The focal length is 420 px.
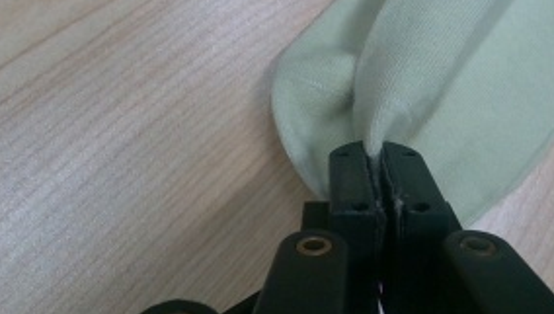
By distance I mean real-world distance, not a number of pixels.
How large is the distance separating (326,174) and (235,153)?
0.094ft

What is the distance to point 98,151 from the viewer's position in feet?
0.37

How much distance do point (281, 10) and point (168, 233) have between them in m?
0.07

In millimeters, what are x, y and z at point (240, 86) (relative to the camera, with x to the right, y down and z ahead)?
(-10, -19, 119)

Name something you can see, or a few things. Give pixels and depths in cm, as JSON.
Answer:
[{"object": "light wood-grain desk", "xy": [84, 127], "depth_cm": 11.2}, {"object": "pale green knitted sock", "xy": [492, 49], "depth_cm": 11.6}]

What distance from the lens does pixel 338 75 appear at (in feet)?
0.34

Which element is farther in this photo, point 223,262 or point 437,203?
point 223,262

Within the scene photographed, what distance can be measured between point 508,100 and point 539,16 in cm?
3.3

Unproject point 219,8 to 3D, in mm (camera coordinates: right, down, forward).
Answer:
(-16, -42, 124)

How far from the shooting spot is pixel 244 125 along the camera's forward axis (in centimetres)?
11.7

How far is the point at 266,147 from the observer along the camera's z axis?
115 mm

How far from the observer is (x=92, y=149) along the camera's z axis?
111mm

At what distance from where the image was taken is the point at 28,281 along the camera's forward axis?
0.10 metres

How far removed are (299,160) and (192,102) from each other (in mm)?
33

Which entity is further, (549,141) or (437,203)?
(549,141)

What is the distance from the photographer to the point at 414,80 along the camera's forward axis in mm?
101

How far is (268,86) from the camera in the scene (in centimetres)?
11.4
